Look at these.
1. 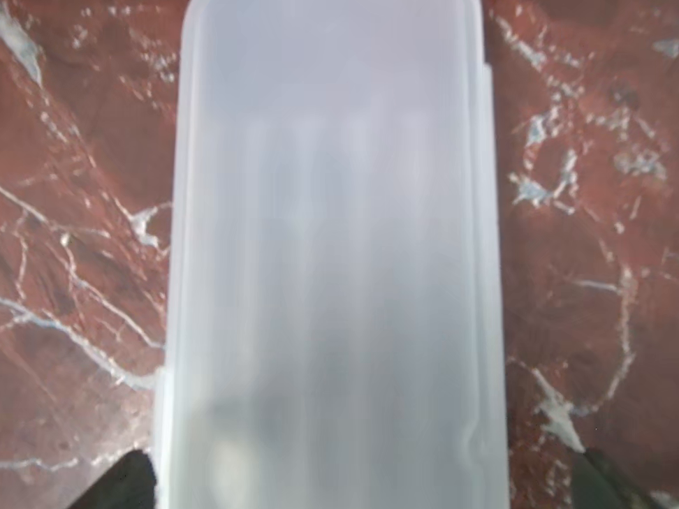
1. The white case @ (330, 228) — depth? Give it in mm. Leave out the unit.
123
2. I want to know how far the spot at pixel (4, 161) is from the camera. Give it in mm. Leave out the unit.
141
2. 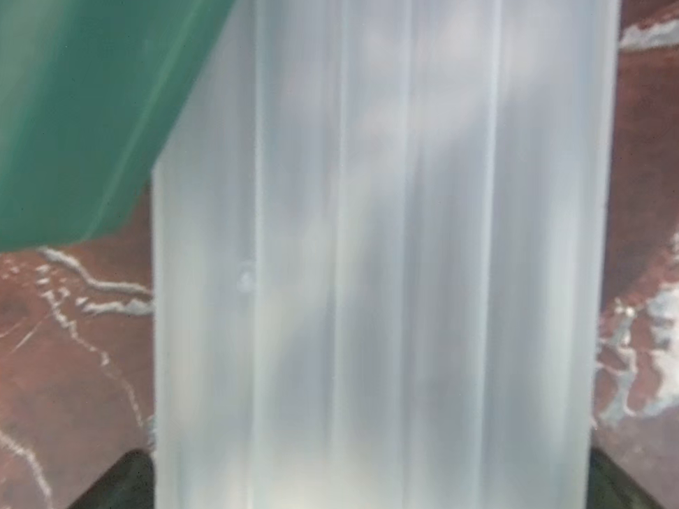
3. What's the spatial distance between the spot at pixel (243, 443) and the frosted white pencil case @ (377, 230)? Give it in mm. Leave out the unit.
51
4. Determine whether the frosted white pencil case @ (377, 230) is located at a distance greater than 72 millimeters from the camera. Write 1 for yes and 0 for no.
1
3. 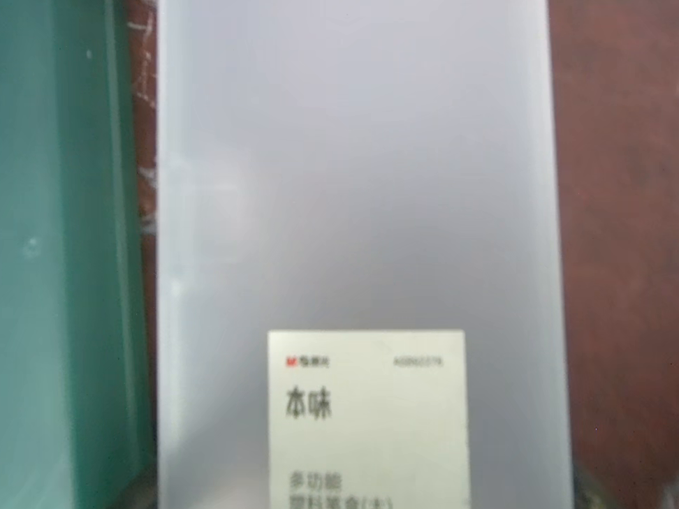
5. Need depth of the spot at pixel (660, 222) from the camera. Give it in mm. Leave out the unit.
99
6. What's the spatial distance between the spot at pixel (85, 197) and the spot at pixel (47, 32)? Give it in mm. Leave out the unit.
30
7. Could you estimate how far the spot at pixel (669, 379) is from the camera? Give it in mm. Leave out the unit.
101
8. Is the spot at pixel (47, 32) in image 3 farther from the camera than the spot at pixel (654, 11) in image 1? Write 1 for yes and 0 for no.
0
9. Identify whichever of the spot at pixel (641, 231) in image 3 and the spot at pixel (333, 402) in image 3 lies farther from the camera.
spot at pixel (641, 231) in image 3
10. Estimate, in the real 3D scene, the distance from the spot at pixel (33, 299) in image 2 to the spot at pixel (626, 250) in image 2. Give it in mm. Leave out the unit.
126
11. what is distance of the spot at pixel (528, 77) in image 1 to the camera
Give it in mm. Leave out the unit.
117
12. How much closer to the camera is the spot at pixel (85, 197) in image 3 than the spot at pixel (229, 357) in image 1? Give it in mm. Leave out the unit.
31
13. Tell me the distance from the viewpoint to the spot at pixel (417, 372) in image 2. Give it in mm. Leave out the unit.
99
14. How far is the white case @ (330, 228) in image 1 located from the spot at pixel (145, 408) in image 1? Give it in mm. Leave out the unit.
66
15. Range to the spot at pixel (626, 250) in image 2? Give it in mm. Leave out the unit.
91
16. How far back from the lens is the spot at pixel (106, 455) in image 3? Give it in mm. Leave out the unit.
100
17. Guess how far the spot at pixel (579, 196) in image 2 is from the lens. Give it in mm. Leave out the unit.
89
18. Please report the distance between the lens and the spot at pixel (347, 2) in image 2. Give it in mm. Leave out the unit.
88
